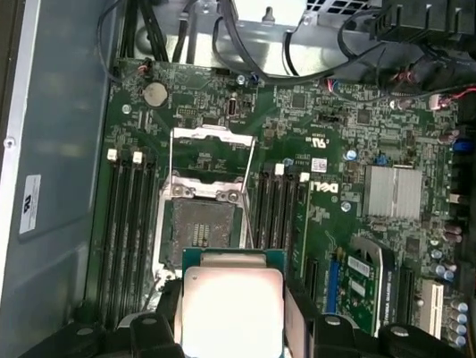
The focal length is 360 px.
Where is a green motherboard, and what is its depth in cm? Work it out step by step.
Position in the image: (313, 185)
Edges: (97, 190), (443, 226)
Span in pixels = sqrt((443 - 97)^2 + (226 - 190)^2) = 348 px
True span: about 29.8 cm
Distance from the camera = focal length * true span / span in pixels = 360 * 29.8 / 348 = 30.8 cm
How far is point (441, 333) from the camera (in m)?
0.301
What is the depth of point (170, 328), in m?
0.104
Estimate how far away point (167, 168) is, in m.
0.300
